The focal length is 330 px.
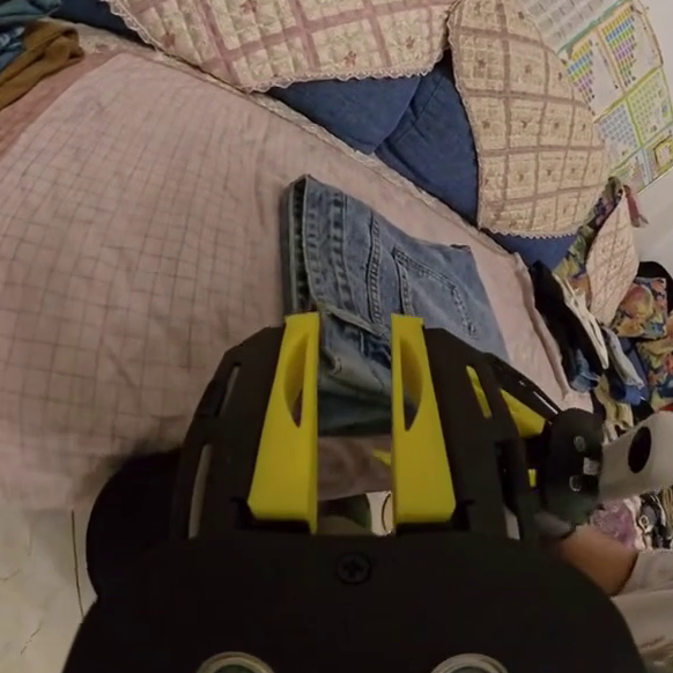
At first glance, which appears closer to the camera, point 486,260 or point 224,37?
point 224,37

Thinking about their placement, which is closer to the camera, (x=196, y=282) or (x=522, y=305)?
(x=196, y=282)

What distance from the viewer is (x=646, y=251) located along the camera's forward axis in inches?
86.12

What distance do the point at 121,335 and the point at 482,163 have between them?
3.688 feet

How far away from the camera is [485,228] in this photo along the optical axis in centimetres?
118.6

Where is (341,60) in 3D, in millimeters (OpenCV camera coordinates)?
(1, -668, 621)

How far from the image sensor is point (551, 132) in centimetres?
92.1

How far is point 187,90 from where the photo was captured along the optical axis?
502mm

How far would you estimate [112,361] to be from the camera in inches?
10.40

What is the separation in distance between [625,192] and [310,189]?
2048 mm

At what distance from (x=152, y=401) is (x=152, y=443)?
1.53 inches

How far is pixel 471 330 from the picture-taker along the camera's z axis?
664mm

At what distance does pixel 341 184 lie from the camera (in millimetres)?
668

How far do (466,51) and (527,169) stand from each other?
51.0 cm

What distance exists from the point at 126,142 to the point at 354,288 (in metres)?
0.405

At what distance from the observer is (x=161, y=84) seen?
461 mm

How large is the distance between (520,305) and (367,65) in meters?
0.953

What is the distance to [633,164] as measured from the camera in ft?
5.069

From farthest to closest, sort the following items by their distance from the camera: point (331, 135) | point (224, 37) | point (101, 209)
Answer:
point (331, 135) → point (224, 37) → point (101, 209)

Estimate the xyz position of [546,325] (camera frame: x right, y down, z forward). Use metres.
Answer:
(0.813, -0.035, 1.104)

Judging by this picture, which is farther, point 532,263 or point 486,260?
point 532,263

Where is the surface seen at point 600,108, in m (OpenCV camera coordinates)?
(1.541, -1.332, 1.210)

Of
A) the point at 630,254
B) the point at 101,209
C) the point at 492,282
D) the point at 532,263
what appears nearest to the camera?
the point at 101,209
